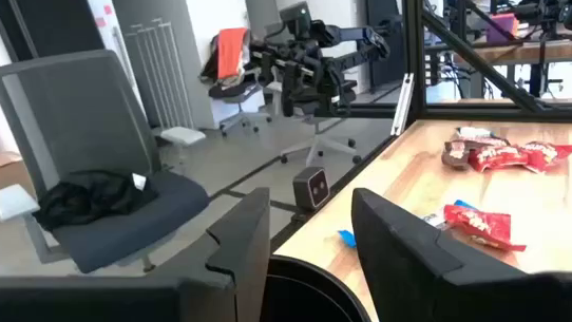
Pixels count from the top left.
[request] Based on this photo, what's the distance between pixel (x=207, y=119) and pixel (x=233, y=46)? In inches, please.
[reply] ~37.3 inches
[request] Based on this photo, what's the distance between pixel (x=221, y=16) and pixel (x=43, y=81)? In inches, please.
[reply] ~130.4 inches
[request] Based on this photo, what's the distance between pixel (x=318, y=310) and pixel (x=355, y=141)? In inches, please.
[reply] ~105.5 inches
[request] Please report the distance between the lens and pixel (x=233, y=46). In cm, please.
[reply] That's 389.6 centimeters.
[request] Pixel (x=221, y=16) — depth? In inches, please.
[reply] About 163.1 inches from the camera.
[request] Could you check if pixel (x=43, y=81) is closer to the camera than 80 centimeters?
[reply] no
